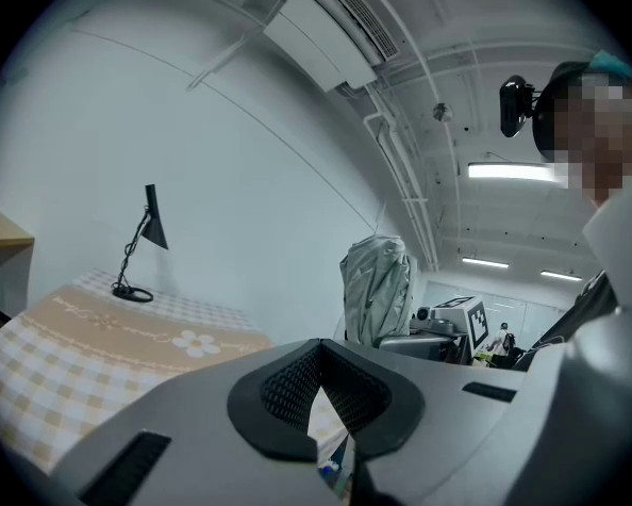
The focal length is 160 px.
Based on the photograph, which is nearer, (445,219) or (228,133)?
(228,133)

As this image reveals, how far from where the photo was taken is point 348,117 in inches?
67.93

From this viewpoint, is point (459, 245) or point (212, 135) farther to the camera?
point (459, 245)

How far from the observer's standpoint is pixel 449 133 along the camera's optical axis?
1.134 m

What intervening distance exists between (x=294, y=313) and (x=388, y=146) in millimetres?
2021

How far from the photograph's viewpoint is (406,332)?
0.152 meters

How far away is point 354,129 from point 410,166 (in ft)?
2.947

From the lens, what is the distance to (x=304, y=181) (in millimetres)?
1409

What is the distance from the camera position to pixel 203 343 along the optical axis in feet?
1.643

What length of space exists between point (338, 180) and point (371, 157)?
3.079 feet

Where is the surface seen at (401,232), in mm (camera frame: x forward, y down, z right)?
(2931, -408, 1685)

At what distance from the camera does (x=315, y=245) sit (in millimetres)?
1562

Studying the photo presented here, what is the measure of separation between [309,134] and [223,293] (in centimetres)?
159.3

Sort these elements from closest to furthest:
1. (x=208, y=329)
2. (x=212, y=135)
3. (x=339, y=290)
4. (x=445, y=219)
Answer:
(x=208, y=329) < (x=212, y=135) < (x=339, y=290) < (x=445, y=219)

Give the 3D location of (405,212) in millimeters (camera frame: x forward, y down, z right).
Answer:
(3031, -853, 1861)

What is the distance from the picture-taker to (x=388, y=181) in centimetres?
248.2

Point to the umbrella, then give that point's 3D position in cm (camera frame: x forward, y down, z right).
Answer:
(376,289), at (15.3, 3.6, 6.0)

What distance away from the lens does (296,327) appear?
4.866 ft
